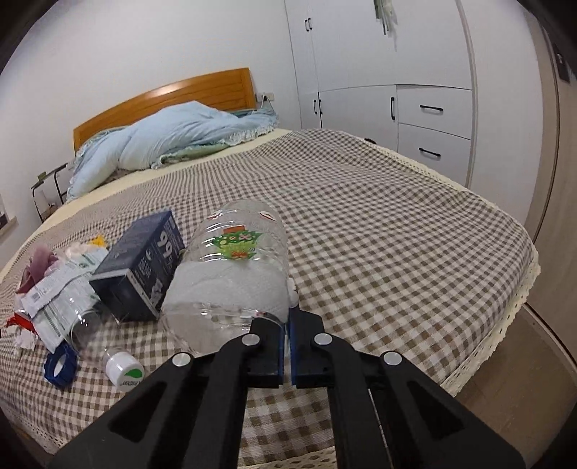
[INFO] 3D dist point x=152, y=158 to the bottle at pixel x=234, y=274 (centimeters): 117.1
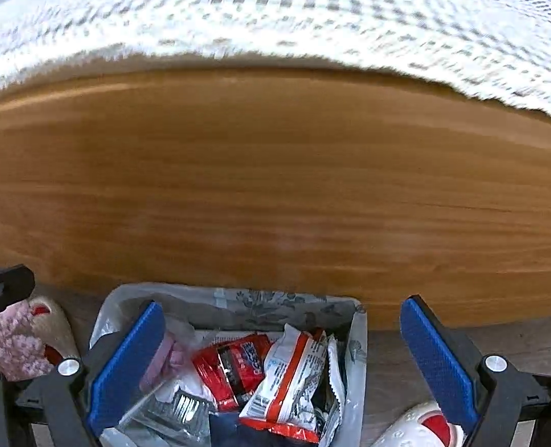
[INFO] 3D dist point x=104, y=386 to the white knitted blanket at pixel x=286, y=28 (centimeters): 15.9
